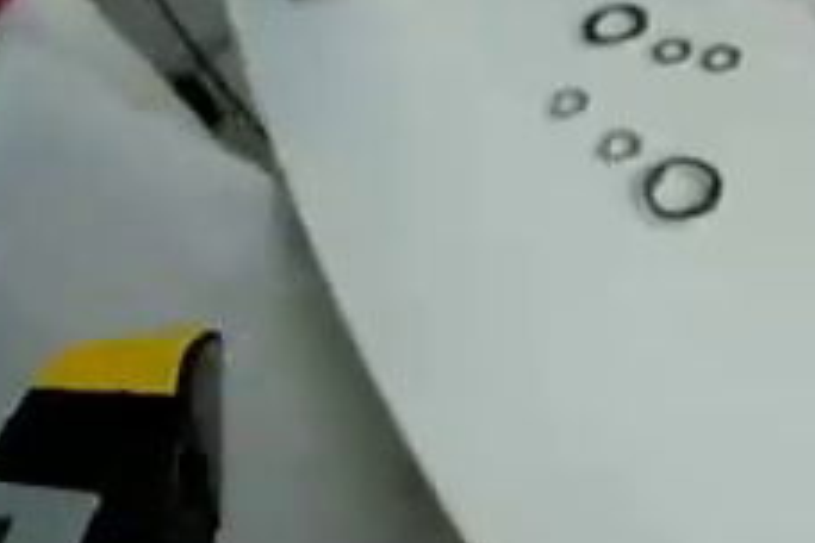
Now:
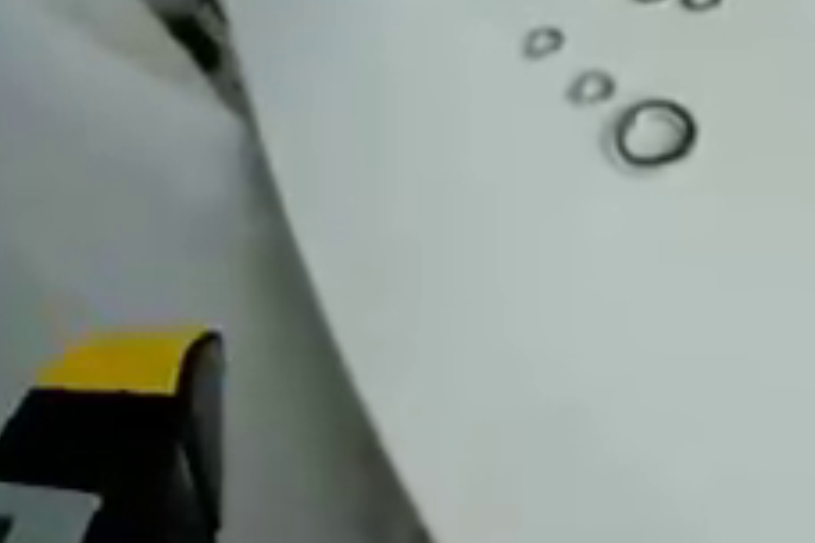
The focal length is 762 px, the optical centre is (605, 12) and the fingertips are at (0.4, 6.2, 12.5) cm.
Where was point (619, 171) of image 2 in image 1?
[648, 223]
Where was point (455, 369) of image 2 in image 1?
[493, 408]
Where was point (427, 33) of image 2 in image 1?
[452, 95]
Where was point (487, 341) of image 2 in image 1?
[524, 383]
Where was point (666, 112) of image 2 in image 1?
[692, 169]
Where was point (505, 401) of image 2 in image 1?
[543, 437]
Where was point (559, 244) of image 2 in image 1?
[592, 294]
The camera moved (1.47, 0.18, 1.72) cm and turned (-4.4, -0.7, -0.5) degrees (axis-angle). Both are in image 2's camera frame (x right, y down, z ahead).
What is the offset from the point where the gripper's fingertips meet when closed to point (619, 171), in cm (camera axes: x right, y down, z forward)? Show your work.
In image 1: (648, 223)
Lens distortion: small
Without the rotation = (648, 223) rotated by (4.4, 0.7, 0.5) degrees = (655, 162)
Disparity in x = 655 - 619 = 36 px
Pixels from centre = 655 - 605 = 50 px
Depth = (focal length * move right - pixels from centre * move ahead) / disparity = (762 * 1.47 - 50 * 1.72) / 36 = (1120.14 - 86) / 36 = 1034.14 / 36 = 28.7 cm
Right of the camera: about 0.6 cm
Down from the camera: about 6.1 cm
From the fingertips = (right, down, depth) - fingertips = (0.6, 6.1, 28.7) - (0.4, 6.2, 12.5) = (0.2, -0.1, 16.2) cm
Between the fingers? no
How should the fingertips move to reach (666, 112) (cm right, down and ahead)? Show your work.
In image 1: (692, 169)
Lens distortion: small
Without the rotation = (692, 169) rotated by (4.4, 0.7, 0.5) degrees = (699, 110)
Disparity in x = 699 - 666 = 33 px
Pixels from centre = 699 - 605 = 94 px
Depth = (focal length * move right - pixels from centre * move ahead) / disparity = (762 * 1.47 - 94 * 1.72) / 33 = (1120.14 - 161.68) / 33 = 958.46 / 33 = 29.0 cm
Right of the camera = (x - centre x) * depth / focal length = (666 - 605) * 29.0 / 762 = 2.3 cm
Down from the camera = (y - centre y) * depth / focal length = (112 - 12) * 29.0 / 762 = 3.8 cm
From the fingertips = (right, down, depth) - fingertips = (2.3, 3.8, 29.0) - (0.4, 6.2, 12.5) = (1.9, -2.4, 16.5) cm
Between the fingers? no
